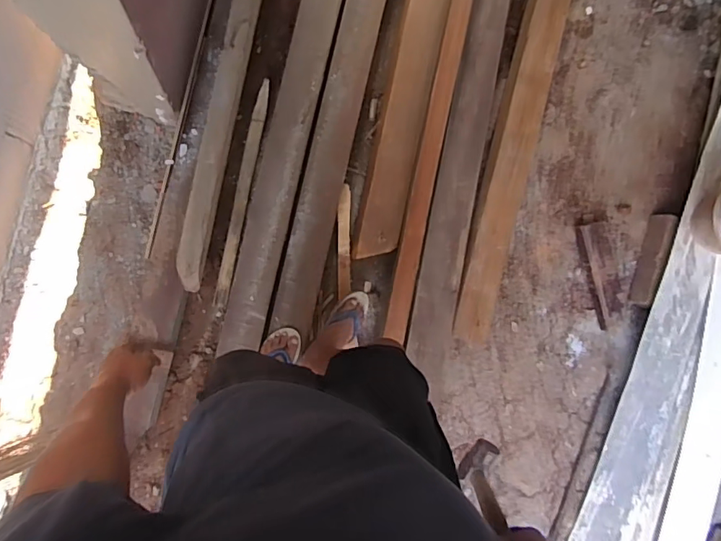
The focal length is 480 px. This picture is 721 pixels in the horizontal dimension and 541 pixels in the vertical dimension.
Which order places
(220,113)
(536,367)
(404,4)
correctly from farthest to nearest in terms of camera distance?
(536,367)
(404,4)
(220,113)

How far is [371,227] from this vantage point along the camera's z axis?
59.36 inches

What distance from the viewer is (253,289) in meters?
1.383

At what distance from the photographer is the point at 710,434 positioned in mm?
1899

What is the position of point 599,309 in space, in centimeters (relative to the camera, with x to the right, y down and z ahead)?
(87.2, 14.2, 187.7)

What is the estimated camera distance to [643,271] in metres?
1.913

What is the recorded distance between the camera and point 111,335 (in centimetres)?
141.4

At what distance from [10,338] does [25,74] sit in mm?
773

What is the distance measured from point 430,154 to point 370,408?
990mm

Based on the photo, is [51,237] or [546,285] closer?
[51,237]

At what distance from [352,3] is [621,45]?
43.67 inches

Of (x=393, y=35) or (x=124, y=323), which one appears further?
(x=393, y=35)

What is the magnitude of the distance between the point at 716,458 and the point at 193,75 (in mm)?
2262

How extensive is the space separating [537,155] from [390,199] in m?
0.599

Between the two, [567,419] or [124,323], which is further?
[567,419]

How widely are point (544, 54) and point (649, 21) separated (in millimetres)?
641

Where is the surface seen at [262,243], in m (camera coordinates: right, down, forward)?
(-0.294, -0.079, 1.403)

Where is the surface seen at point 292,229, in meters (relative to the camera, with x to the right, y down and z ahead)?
(-0.210, -0.124, 1.435)

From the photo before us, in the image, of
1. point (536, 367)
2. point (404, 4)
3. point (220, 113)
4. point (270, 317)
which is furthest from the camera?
point (536, 367)

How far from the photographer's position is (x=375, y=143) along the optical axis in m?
1.605

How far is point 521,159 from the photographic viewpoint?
1671 mm

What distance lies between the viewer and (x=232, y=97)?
1269 mm

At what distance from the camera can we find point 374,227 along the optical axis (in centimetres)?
151.1
